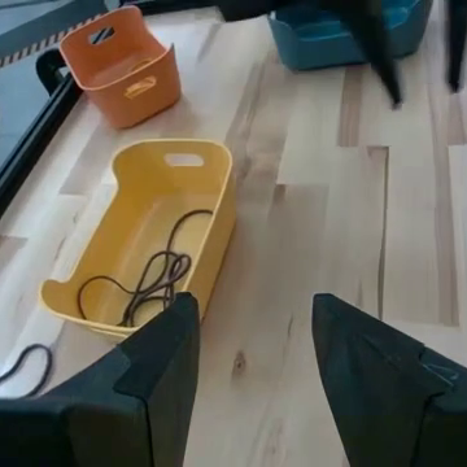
**What is the distance that the fingertips are from the yellow basket at [145, 247] in centimetres?**
24.1

